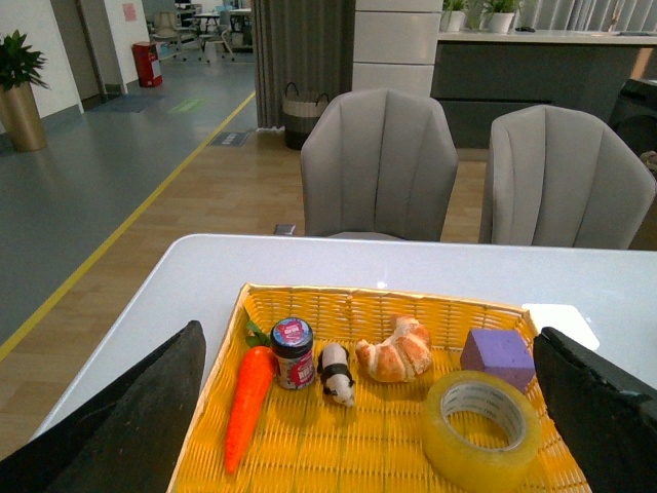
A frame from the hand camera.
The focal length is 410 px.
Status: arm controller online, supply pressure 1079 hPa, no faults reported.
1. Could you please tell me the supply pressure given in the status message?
1079 hPa
2. Has the spot at pixel (409, 223) got more than 50 cm of space between it and the camera? Format: JSON
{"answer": true}
3. What's the distance to the spot at pixel (623, 402) from the camera position? Measure in centimeters. Format: JSON
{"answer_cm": 7.2}
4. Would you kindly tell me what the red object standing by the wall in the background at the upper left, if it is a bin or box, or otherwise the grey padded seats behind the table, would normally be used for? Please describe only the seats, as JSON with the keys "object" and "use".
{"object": "chair", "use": "sitting on"}
5. The tape near (477, 463) and the spot at pixel (163, 383): which of them is farther from the lens? Format: JSON
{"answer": "tape near (477, 463)"}
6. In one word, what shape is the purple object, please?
Cube
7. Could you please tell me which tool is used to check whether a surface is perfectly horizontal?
A spirit level
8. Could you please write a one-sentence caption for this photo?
A robot's gripper reaches over a basket of assorted small items on a white table.
